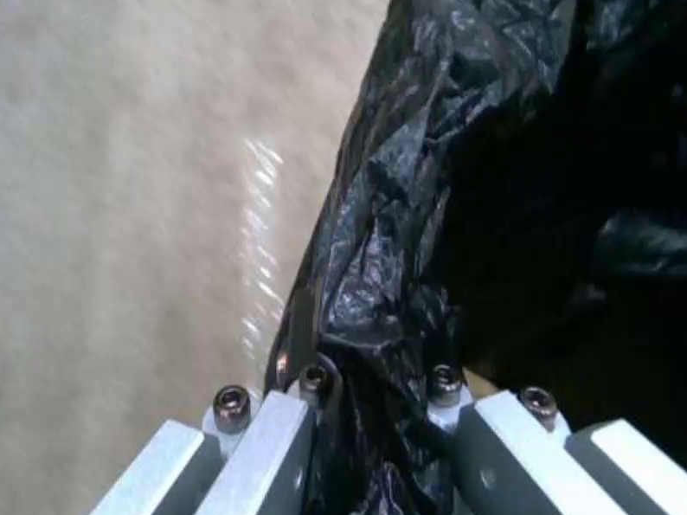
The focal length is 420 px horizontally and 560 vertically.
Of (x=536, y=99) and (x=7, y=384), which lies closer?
(x=536, y=99)

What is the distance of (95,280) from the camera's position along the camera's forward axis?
0.374 meters

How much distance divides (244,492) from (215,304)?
1.128 feet

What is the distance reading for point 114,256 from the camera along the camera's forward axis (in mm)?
386

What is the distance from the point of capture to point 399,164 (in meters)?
0.120

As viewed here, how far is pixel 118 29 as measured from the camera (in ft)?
1.528

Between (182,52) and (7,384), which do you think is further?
(182,52)

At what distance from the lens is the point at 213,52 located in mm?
494

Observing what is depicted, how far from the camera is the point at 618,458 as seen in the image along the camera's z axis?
7.9 cm

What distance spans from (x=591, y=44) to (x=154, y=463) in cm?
17.1

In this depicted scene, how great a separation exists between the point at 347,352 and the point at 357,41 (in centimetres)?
52.3

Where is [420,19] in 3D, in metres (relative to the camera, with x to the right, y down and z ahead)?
(0.025, -0.057, 0.139)

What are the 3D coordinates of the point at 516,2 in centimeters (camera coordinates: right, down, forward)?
(5.6, -6.3, 14.4)

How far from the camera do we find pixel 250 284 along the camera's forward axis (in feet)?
1.365

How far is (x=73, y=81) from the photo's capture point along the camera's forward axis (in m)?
0.430

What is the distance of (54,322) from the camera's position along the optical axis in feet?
1.157

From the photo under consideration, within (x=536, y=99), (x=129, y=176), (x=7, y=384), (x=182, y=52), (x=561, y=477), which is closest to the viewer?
(x=561, y=477)

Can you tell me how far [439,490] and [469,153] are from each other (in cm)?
7.7

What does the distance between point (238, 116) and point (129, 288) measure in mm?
188

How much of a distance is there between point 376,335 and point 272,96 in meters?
0.435

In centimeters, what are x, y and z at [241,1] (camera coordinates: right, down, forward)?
(-12.9, -24.2, 53.3)

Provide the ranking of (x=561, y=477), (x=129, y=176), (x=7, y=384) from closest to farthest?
(x=561, y=477)
(x=7, y=384)
(x=129, y=176)

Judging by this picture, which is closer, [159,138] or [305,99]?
[159,138]
